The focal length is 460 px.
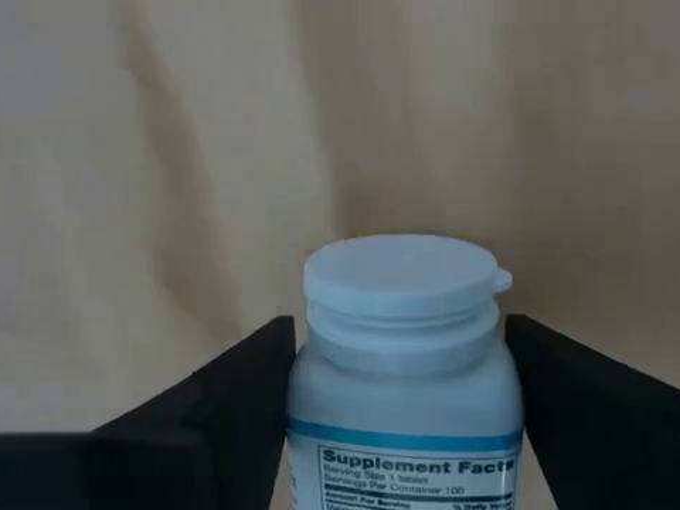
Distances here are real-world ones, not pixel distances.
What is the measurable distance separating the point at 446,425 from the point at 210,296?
7.8 cm

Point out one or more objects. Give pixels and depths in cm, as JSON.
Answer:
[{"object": "white-capped bottle", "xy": [400, 371], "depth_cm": 7.9}]

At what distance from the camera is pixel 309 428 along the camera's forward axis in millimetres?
84

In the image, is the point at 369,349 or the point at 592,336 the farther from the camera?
the point at 592,336

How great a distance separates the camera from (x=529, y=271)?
0.11m

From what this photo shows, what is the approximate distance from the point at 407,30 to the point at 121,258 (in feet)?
0.33

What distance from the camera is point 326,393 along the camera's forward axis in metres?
0.08

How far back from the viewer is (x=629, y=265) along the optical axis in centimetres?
10.0

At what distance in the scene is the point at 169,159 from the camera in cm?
12.5

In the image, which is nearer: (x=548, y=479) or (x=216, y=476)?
(x=216, y=476)

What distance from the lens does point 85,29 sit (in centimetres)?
12.3

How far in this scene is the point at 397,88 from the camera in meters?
0.10

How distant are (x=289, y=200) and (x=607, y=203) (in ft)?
0.24

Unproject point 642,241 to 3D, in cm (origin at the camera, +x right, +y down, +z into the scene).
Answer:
(6.7, -0.3, 9.8)

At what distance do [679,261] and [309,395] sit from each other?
85 millimetres

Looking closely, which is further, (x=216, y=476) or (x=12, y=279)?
(x=12, y=279)

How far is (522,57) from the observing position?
0.318 ft

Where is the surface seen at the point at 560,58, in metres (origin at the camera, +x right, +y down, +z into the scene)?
(0.047, -0.042, 0.095)
